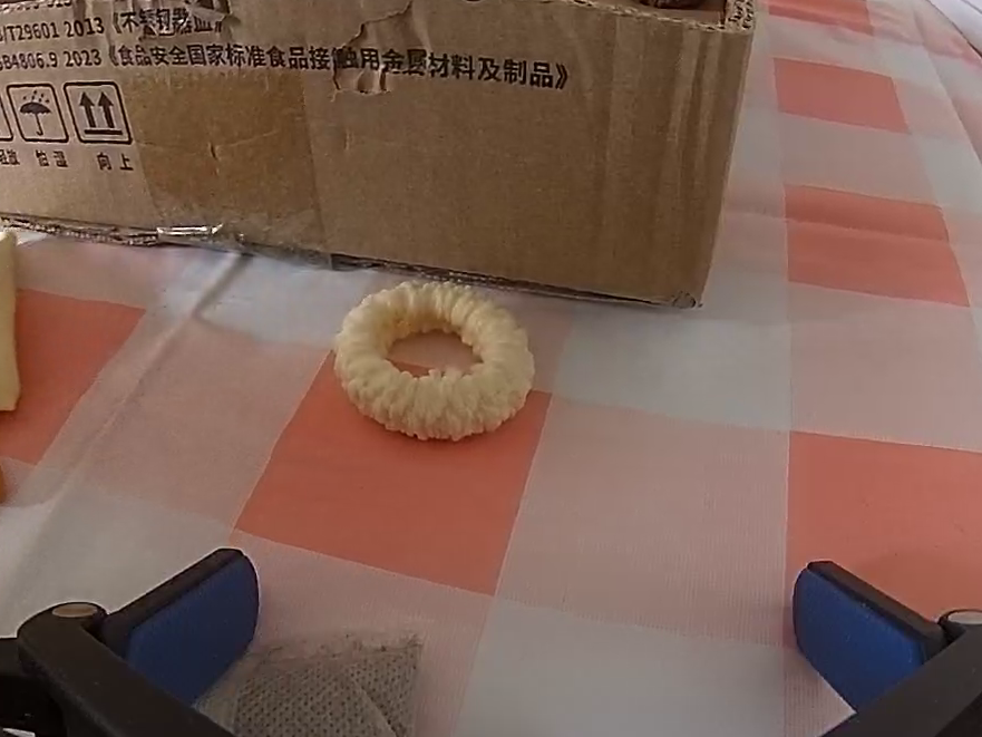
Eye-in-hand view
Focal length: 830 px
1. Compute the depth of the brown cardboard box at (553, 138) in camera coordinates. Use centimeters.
17.5 cm
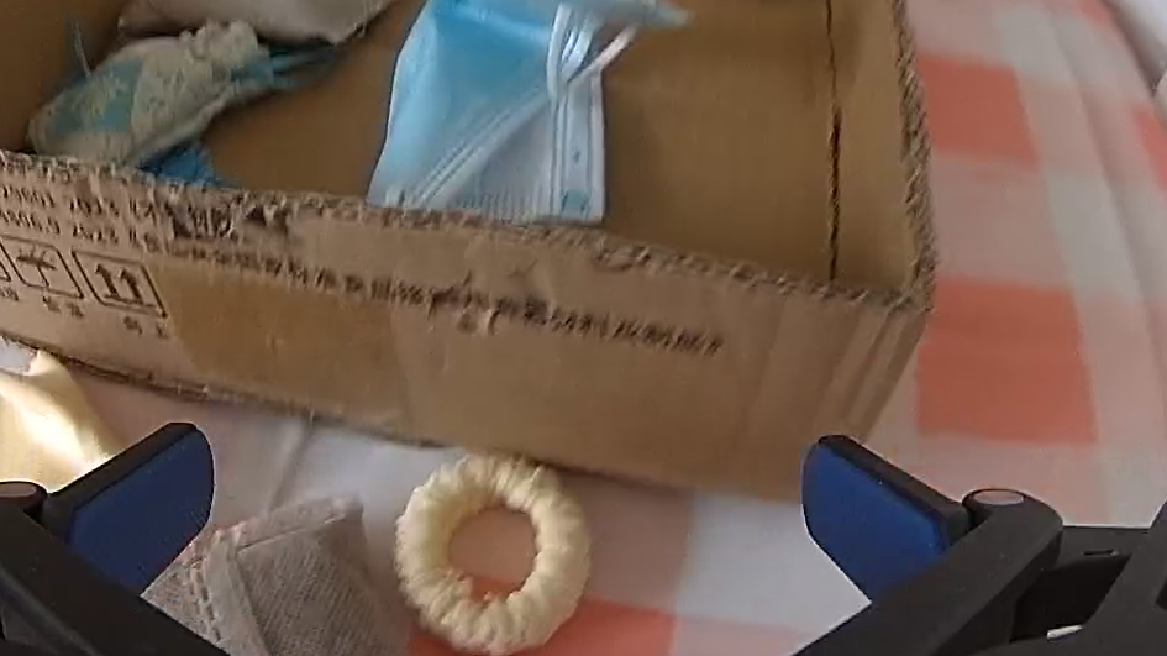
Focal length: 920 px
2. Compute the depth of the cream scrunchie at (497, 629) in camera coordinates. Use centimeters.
17.4 cm
